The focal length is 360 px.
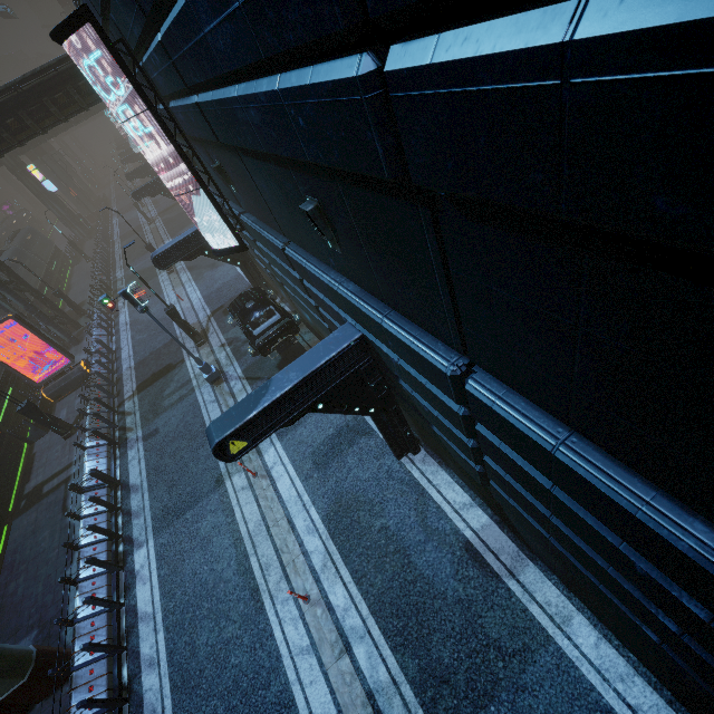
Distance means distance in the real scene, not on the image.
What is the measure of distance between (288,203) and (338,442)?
7.57 metres

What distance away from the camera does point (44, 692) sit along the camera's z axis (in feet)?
30.6

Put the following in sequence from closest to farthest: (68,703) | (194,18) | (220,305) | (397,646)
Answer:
(194,18) < (397,646) < (68,703) < (220,305)

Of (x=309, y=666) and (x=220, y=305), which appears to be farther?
(x=220, y=305)

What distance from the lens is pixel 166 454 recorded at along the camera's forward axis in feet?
46.5

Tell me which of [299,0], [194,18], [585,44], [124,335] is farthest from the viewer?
[124,335]

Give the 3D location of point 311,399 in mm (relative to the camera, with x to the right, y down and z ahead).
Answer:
(-913, 868, 7211)

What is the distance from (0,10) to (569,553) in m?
77.6

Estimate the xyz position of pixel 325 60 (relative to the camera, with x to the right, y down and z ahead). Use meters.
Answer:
(-0.24, -2.27, 2.74)

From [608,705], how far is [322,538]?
6427 millimetres

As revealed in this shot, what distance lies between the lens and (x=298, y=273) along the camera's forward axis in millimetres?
8945

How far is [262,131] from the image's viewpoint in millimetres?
4504

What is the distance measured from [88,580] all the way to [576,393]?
46.9 feet

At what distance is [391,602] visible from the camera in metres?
8.16

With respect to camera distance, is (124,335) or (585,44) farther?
(124,335)

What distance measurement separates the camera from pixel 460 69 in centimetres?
169

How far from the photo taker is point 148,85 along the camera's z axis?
32.3 feet

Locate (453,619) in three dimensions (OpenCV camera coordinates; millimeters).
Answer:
(2044, 5566, 7562)

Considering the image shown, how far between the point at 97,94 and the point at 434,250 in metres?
25.4

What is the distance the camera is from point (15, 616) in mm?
11703

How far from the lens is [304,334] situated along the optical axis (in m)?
16.1

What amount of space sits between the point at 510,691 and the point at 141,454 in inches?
569

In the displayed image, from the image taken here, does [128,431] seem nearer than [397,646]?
No
